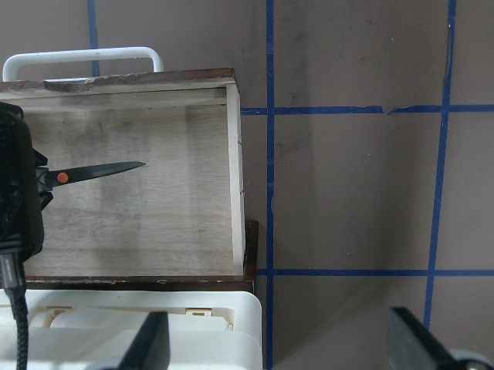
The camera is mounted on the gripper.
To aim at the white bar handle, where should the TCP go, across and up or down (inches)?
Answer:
left 9.9, up 6.5
